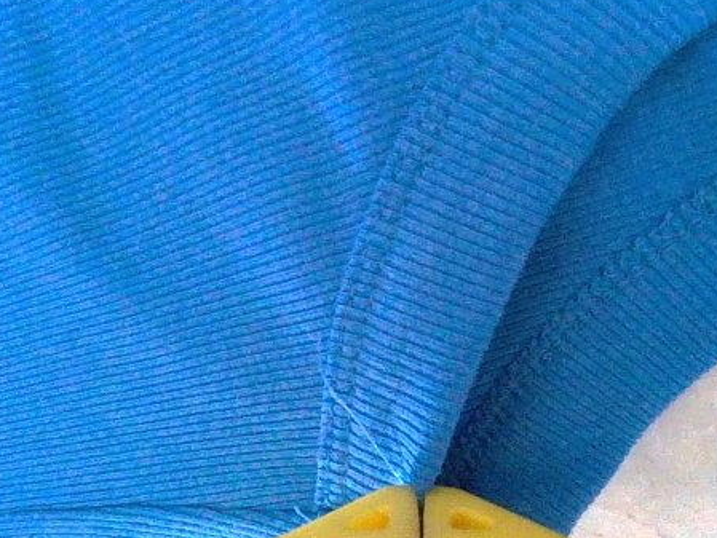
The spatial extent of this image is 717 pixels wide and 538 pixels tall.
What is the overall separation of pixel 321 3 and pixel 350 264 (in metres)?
0.039

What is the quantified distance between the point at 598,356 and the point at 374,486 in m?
0.042

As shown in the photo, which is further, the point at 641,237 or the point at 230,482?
the point at 230,482

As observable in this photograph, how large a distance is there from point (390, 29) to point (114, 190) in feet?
0.191

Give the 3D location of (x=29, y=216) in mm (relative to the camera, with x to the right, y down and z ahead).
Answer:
(-61, -10, 122)

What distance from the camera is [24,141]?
12.0 cm

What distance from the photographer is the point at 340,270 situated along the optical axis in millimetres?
104

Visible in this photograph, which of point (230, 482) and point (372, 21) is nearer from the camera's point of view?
point (372, 21)

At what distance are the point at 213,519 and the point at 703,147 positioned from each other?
0.352ft

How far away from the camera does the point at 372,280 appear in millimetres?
98

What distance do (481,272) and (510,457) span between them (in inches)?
1.25

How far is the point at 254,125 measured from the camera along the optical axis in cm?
10.5

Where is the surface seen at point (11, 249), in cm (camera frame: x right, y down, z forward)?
(-6.6, -0.4, 12.6)

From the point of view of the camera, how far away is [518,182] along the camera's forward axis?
0.088 metres

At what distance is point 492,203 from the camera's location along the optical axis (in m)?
0.089

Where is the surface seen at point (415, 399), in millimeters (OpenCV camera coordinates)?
(9, 21, 98)

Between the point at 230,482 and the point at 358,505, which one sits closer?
the point at 358,505

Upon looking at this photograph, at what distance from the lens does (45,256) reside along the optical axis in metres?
0.123

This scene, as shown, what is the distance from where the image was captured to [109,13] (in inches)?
4.33

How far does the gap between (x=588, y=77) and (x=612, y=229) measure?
0.022 metres

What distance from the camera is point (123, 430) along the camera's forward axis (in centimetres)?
12.6
